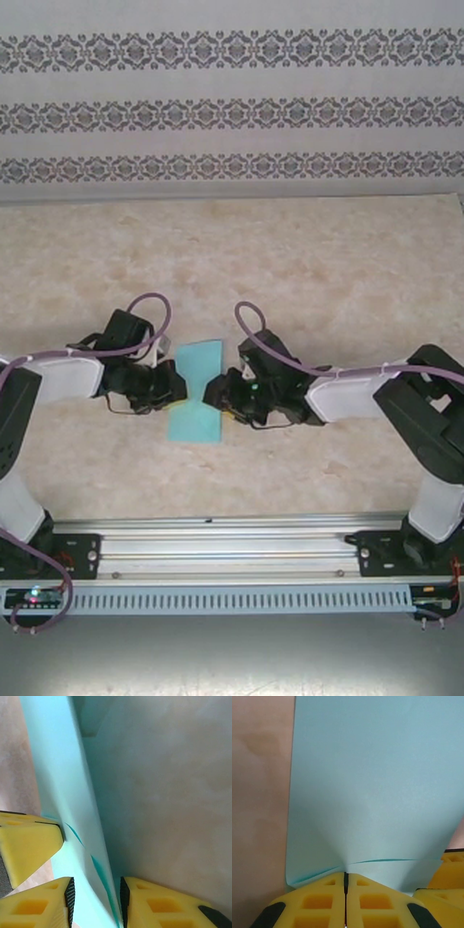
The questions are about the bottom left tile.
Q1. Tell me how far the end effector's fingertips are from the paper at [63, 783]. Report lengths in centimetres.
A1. About 6.0 cm.

